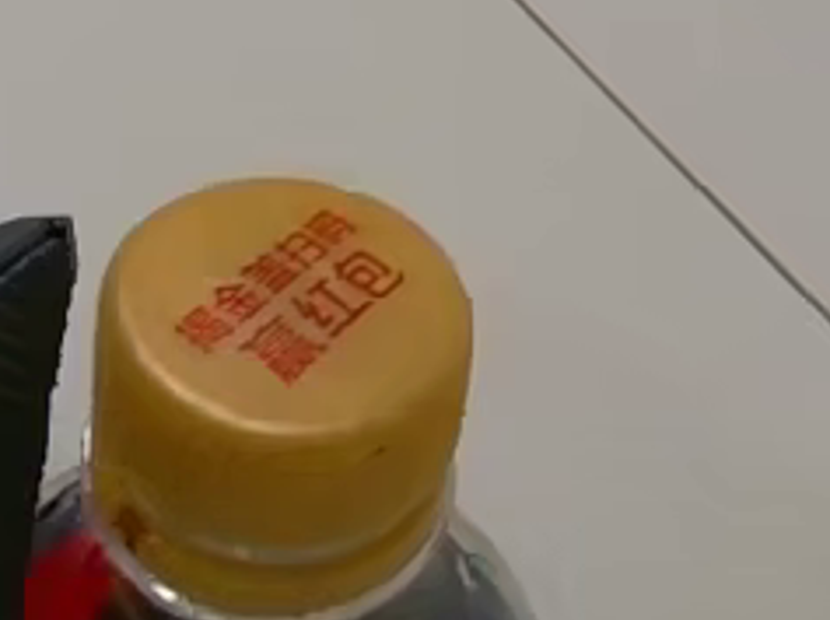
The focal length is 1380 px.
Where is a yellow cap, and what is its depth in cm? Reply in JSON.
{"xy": [278, 320], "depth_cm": 10.6}
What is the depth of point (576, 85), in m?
0.41
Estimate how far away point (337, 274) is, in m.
0.11
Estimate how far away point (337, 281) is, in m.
0.11
